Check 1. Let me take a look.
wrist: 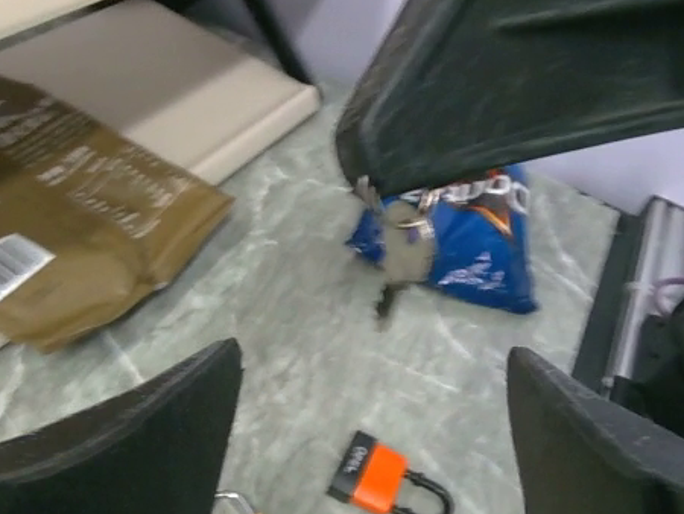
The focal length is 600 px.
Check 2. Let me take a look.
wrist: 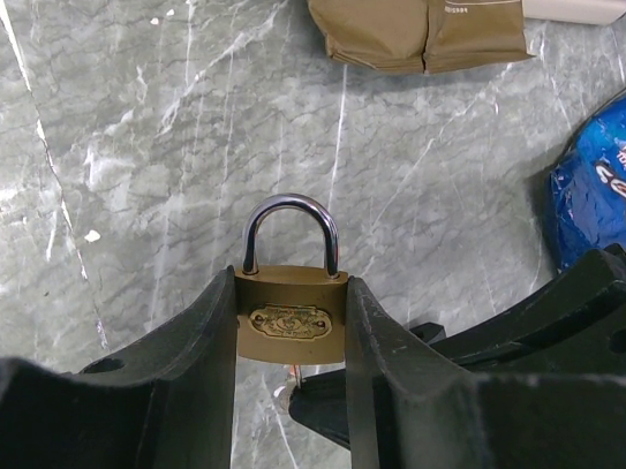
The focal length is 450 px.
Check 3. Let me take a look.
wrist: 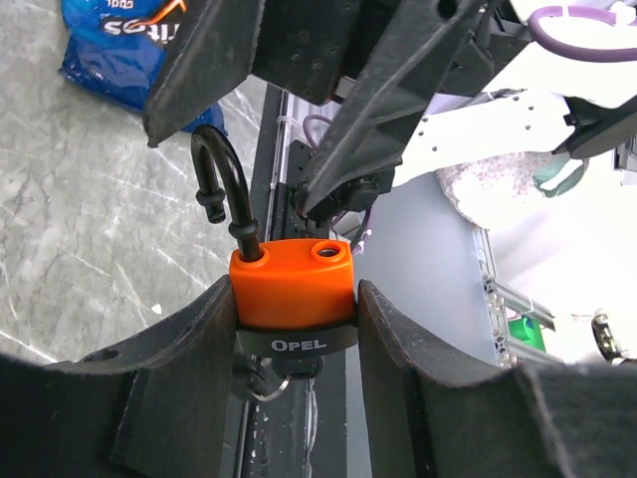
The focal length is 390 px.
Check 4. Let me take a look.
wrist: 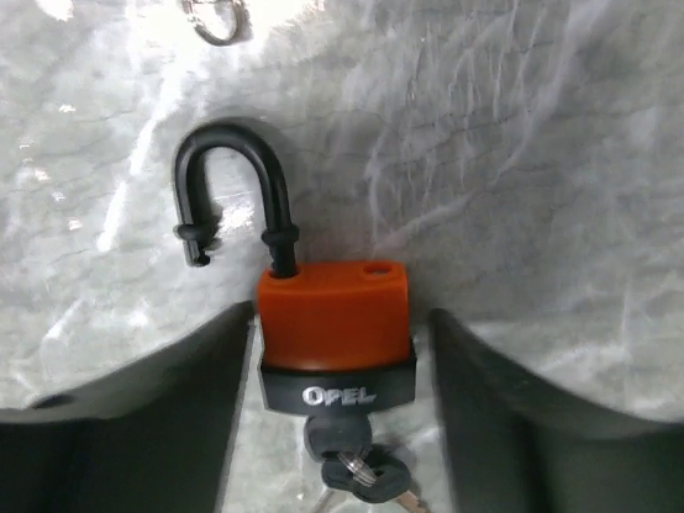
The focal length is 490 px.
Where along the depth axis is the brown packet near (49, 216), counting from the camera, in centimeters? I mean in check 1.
44.5
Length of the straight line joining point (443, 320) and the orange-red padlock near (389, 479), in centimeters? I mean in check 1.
16.0
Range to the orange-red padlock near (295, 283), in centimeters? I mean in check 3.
12.6
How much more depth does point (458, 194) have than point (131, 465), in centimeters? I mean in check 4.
6.2
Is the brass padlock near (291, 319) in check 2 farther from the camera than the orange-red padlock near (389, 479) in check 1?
No.
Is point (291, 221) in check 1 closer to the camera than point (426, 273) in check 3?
Yes.
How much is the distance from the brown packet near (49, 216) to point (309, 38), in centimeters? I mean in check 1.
42.3
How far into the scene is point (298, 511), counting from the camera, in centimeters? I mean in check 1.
38.2
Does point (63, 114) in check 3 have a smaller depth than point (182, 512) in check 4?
No.
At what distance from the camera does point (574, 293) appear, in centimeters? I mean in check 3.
147.3
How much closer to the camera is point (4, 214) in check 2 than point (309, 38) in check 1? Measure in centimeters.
53.8
